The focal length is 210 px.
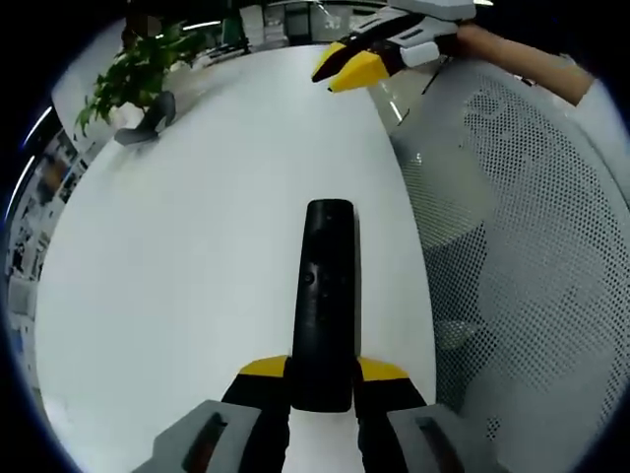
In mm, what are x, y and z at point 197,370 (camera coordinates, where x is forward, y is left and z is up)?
(117, 97, -87)

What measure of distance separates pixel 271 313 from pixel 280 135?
217 millimetres

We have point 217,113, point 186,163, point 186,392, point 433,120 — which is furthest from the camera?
point 217,113

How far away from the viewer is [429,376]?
11.4cm

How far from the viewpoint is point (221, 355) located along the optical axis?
0.405 feet

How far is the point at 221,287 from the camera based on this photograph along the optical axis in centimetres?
14.6

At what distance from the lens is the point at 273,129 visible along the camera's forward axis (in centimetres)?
24.1

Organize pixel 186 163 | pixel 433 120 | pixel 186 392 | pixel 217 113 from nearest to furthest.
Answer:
pixel 186 392, pixel 433 120, pixel 186 163, pixel 217 113

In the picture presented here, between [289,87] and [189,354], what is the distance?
475mm

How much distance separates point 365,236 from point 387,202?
4.4 centimetres

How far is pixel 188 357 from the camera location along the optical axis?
121 mm

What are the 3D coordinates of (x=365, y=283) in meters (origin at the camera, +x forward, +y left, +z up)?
(0.146, -0.029, -0.021)

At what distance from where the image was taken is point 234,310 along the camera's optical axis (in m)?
0.14

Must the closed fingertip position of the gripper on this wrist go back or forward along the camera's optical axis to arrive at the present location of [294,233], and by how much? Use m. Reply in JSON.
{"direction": "forward", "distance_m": 0.042}

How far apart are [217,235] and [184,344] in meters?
0.10

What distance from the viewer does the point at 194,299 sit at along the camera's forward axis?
0.14 m

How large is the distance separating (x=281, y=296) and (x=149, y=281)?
0.464 ft

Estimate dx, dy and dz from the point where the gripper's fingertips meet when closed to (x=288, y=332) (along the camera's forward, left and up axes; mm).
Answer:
(8, 22, -2)

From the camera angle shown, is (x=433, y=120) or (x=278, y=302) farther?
(x=433, y=120)

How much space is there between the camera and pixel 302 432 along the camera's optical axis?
10.0 centimetres

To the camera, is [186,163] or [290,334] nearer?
[290,334]

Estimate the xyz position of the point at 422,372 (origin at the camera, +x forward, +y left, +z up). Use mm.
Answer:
(115, -67, -82)

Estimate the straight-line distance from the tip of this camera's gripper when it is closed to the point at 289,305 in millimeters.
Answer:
31

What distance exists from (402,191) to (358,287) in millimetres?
105

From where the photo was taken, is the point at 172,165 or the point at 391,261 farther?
the point at 172,165

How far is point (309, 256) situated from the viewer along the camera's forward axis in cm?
13.3

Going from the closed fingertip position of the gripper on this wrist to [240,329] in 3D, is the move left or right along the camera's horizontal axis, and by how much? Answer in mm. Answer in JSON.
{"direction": "left", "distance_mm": 58}
